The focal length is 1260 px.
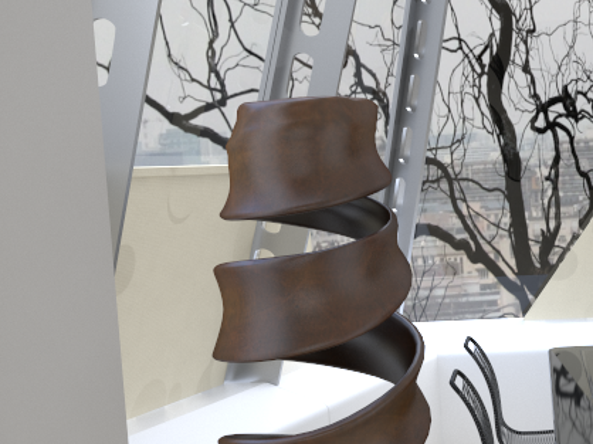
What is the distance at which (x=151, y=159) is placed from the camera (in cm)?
493

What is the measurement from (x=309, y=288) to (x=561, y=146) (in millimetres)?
4726

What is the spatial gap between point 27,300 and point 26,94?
34cm

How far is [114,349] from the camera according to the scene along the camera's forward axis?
239cm

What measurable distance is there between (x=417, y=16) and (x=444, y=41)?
0.22m

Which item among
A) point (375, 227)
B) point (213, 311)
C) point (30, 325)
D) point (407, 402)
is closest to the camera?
point (30, 325)

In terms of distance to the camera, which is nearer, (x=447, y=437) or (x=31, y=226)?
(x=31, y=226)

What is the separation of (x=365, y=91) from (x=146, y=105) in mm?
2112

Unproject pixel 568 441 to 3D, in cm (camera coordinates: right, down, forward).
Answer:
(88, 71, 397)

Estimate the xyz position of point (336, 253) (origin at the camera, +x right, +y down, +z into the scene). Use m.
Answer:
(0.09, 0.07, 2.69)

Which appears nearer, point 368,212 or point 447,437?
point 368,212

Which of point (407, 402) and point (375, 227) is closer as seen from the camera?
point (407, 402)

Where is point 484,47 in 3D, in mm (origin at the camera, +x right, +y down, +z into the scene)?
(1050, -974, 7044)

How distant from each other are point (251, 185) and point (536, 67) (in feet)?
15.0

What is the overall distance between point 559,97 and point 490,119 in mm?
414

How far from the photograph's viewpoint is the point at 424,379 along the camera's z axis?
685 cm

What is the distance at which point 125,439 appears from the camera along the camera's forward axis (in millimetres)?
2403

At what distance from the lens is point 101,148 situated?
2386 mm

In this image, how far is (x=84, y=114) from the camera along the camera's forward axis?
2344 millimetres

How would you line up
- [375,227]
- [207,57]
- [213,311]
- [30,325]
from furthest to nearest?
[213,311], [207,57], [375,227], [30,325]

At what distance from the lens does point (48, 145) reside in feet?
7.36

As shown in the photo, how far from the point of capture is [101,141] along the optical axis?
239cm

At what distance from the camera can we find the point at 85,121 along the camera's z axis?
7.70ft
